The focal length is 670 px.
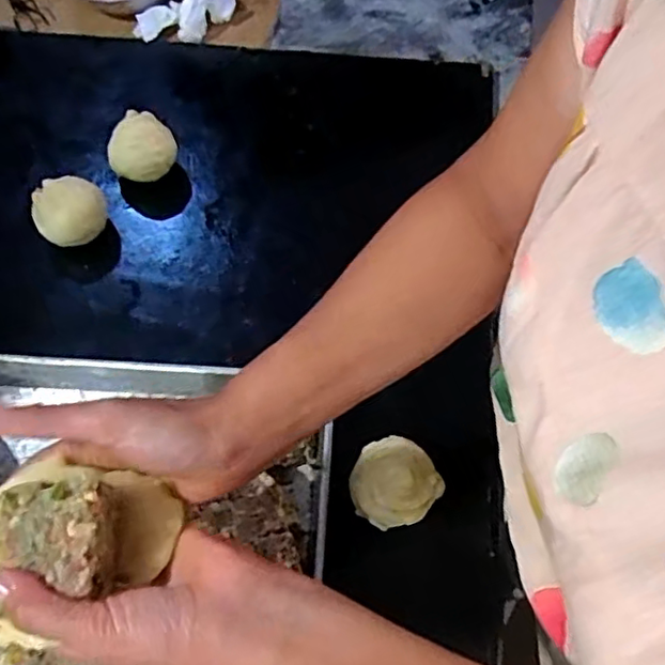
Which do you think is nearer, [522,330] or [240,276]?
[522,330]

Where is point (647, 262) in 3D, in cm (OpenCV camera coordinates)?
(11.7, -2.6, 24.8)

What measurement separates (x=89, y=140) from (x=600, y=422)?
76.8 centimetres

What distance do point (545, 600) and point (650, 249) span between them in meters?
0.239

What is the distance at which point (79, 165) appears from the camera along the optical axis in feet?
2.647

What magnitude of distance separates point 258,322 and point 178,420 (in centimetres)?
35.9

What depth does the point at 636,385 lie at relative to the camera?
26.0 cm

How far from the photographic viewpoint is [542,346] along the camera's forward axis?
297 mm

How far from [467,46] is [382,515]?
69.3cm

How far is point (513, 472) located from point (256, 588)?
205 mm

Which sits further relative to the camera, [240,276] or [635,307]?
[240,276]

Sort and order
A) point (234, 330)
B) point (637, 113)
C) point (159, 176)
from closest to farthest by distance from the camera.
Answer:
point (637, 113) → point (234, 330) → point (159, 176)

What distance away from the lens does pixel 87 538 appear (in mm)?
314

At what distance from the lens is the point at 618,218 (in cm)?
25.1

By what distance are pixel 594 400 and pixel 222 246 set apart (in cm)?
54.0

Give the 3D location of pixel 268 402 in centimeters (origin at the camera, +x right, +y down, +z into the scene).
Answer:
(-3.4, 3.7, 35.5)

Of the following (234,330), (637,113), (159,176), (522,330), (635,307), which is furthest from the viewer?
(159,176)

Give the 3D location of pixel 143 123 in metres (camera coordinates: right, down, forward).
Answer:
(-0.213, -0.236, 0.750)

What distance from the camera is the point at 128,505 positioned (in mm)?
363

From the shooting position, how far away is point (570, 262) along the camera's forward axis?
10.76 inches

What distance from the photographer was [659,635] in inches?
8.73

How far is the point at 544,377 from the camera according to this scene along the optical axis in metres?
0.298

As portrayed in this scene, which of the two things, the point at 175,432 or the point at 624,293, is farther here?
the point at 175,432
